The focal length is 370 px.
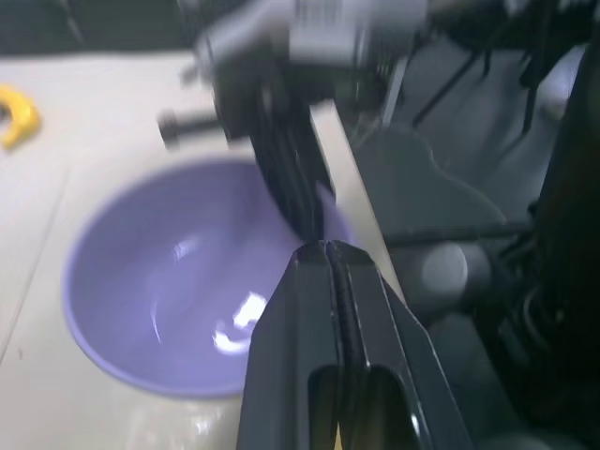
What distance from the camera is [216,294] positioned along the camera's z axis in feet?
0.635

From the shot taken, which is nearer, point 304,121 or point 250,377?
point 250,377

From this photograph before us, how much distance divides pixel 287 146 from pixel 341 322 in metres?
0.133

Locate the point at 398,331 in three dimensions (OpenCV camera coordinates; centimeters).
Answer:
(1.7, 1.8, 6.3)

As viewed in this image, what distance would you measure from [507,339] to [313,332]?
44.7cm

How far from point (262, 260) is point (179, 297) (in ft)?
0.155

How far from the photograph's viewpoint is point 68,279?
0.153 meters

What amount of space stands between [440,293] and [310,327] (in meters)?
0.466

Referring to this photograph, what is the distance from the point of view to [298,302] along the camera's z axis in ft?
0.214

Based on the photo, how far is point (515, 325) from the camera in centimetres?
41.1

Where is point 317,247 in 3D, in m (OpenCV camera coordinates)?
(0.004, 0.005, 0.086)

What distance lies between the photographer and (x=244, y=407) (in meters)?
0.056

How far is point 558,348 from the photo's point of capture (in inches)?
14.19

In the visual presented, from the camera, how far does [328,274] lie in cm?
7.3

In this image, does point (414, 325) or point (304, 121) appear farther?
point (304, 121)

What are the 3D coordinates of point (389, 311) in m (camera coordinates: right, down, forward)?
(0.016, 0.015, 0.066)

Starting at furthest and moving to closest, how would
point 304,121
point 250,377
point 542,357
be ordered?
point 542,357 > point 304,121 > point 250,377

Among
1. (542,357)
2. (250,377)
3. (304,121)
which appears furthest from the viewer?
(542,357)

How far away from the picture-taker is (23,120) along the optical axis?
51.7 centimetres

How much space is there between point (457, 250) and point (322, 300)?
1.530 ft

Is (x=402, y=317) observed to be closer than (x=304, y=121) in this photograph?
Yes

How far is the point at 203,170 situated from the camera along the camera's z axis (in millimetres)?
204
